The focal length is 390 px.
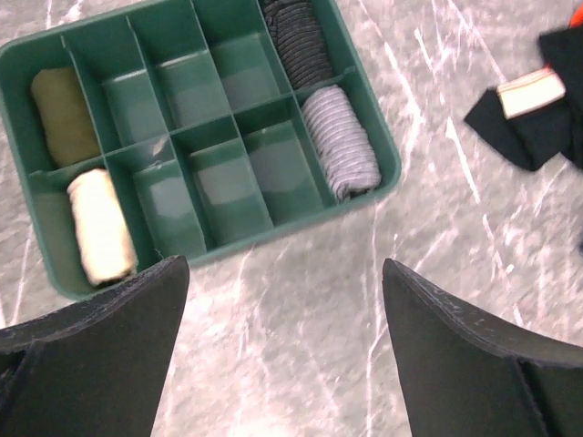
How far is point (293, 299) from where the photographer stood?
402 millimetres

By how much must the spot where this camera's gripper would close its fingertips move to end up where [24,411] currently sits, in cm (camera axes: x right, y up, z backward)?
(-4.0, -1.2, 8.6)

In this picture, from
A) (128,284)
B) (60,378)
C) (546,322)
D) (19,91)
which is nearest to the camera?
(60,378)

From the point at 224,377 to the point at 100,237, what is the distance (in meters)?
0.179

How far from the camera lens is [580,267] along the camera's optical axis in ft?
1.360

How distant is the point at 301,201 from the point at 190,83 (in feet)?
0.580

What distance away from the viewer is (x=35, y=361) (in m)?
0.065

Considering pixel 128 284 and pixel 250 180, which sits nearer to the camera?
pixel 128 284

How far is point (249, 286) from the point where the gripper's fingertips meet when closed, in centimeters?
26.2

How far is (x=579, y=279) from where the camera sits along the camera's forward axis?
412 mm

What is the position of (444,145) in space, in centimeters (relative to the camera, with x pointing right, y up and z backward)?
(17.0, 8.1, -43.0)

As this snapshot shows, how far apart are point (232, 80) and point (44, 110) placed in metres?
0.185

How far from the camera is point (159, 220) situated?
0.408 m

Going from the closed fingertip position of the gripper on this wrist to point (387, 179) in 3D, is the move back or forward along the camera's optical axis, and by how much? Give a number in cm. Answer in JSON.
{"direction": "forward", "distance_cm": 19.9}

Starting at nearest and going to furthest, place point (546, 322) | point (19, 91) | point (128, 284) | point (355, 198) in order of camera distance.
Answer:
point (128, 284), point (355, 198), point (19, 91), point (546, 322)

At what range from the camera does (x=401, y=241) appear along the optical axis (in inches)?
16.29

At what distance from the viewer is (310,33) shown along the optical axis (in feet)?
1.243

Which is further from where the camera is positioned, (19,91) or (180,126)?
(180,126)

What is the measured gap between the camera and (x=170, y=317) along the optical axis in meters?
0.129

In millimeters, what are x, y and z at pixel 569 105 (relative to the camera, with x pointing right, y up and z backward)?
(297, 121, -409)

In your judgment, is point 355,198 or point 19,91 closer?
point 355,198

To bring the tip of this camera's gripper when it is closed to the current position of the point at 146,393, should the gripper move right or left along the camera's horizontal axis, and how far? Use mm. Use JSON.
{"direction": "left", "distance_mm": 38}

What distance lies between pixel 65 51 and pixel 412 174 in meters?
0.361

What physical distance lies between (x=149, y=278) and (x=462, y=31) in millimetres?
474

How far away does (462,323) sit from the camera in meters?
0.084

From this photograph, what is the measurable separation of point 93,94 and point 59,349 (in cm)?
37.5

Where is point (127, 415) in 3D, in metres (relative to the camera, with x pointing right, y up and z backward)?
(-0.041, -0.050, -0.099)
